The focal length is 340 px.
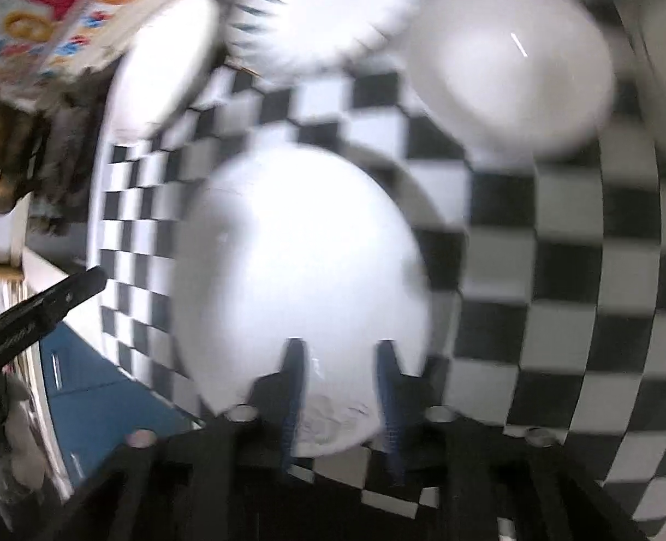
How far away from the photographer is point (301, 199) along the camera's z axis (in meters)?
0.22

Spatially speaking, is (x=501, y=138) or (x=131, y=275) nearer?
(x=501, y=138)

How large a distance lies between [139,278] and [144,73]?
273 mm

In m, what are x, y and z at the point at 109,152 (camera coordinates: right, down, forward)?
(-0.302, -0.156, 0.362)

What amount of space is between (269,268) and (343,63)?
16.1 centimetres

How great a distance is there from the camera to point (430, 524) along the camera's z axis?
0.590 ft

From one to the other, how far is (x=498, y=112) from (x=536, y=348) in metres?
0.14

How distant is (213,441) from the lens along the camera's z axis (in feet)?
0.22

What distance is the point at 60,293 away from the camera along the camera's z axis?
0.20 metres

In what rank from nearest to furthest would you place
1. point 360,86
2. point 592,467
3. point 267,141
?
point 592,467 → point 360,86 → point 267,141

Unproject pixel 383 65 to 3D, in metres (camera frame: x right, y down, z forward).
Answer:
(0.034, -0.139, 0.197)

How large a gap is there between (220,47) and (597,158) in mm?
340

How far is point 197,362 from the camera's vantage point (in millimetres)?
260

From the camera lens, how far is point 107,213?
361 millimetres

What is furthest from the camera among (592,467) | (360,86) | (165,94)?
(165,94)

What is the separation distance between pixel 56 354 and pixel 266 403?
1133mm

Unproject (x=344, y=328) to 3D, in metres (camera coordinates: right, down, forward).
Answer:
(0.007, 0.037, 0.214)

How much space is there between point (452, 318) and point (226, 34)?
337mm

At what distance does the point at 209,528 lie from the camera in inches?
1.69

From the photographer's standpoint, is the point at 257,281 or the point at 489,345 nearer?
the point at 489,345

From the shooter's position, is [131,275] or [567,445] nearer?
[567,445]

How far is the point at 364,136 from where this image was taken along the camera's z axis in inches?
8.07

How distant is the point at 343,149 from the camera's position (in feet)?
0.69
